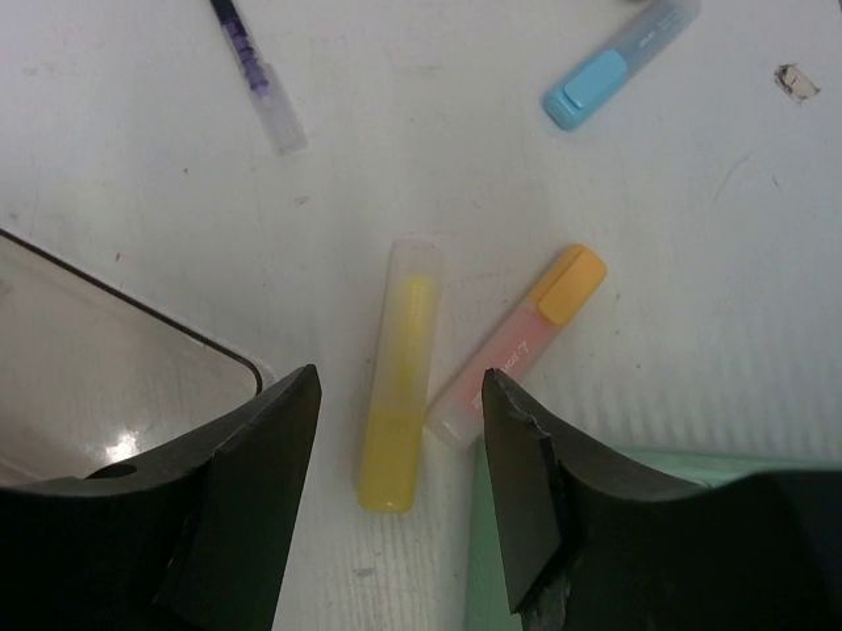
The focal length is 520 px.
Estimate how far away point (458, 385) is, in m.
0.235
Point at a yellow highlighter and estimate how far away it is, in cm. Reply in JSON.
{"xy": [399, 395], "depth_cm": 22.3}
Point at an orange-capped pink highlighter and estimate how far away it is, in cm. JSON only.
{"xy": [520, 346], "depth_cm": 23.6}
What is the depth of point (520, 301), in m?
0.254
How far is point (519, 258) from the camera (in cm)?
25.6
